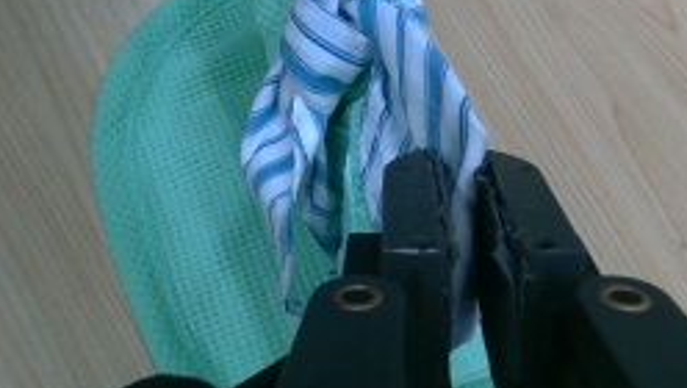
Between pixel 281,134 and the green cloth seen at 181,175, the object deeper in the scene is the green cloth seen at 181,175.
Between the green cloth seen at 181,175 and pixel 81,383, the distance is 6.4 cm.
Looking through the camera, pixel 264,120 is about 11.3 cm away.
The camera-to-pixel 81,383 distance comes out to 17.4 cm.
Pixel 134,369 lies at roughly 17.6 cm from the camera.
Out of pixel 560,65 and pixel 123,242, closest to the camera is pixel 123,242.
